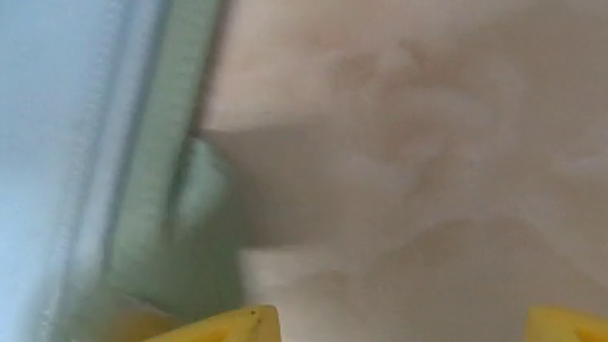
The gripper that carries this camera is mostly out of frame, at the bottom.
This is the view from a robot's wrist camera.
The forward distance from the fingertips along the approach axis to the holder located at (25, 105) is 4.1 cm.
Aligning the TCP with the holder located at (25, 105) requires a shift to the left.
